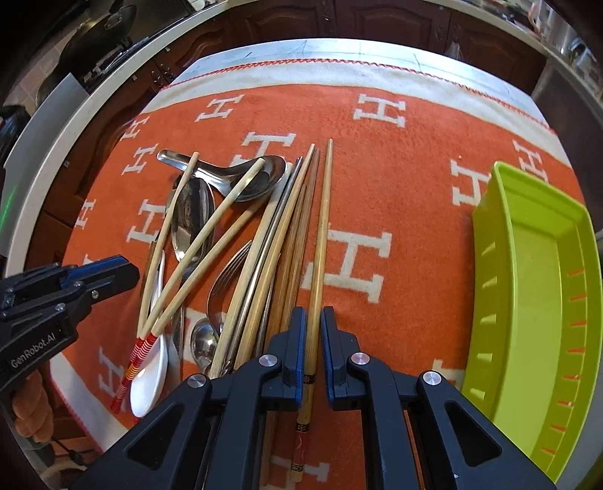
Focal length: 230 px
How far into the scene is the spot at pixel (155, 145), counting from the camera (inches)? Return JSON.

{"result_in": 8.1}

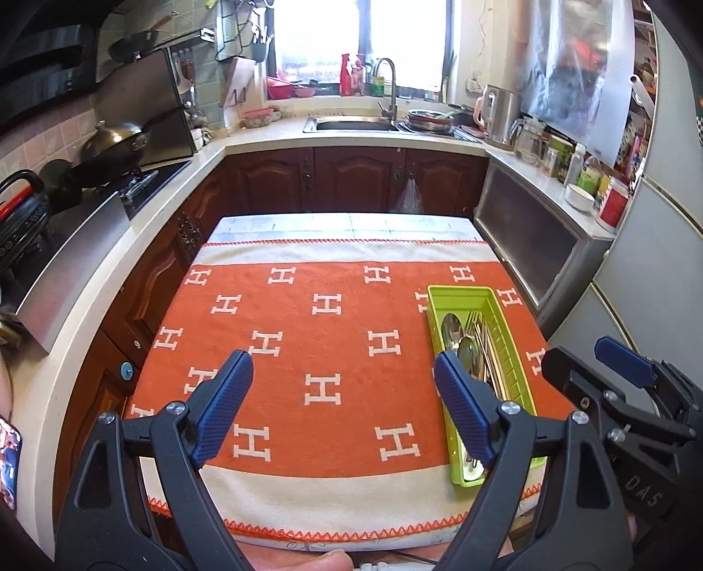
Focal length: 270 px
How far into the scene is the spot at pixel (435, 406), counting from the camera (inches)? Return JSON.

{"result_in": 12.3}

